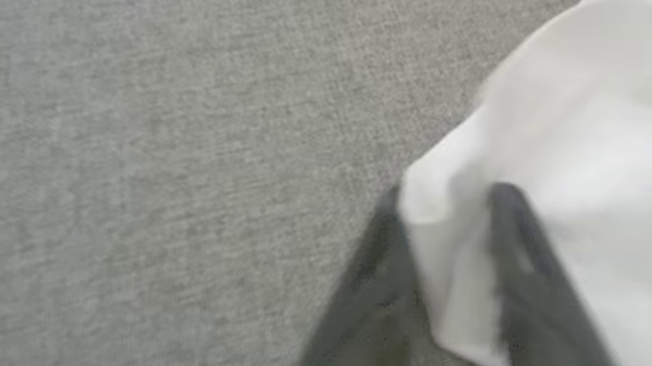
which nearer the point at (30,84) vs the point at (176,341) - The point at (176,341).
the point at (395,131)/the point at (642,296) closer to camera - The point at (642,296).
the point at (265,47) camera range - 12.8cm.
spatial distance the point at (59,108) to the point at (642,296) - 11.2cm.
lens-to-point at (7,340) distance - 10.2cm.
